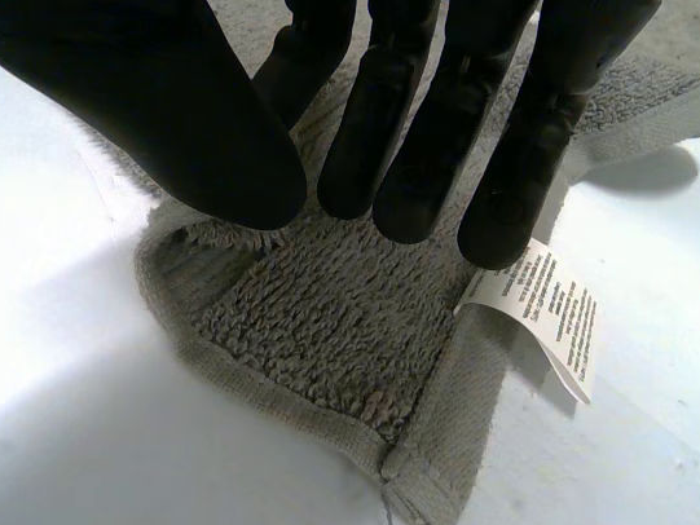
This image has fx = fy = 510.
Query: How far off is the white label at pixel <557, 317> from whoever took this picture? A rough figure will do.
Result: Around 14cm.
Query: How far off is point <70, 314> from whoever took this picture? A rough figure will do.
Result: Around 10cm.
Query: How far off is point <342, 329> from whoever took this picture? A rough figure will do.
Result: Around 12cm.
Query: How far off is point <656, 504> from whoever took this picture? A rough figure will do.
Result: Around 12cm.
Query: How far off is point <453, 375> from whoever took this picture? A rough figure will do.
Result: Around 12cm.
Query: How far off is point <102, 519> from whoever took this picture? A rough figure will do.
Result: Around 8cm.
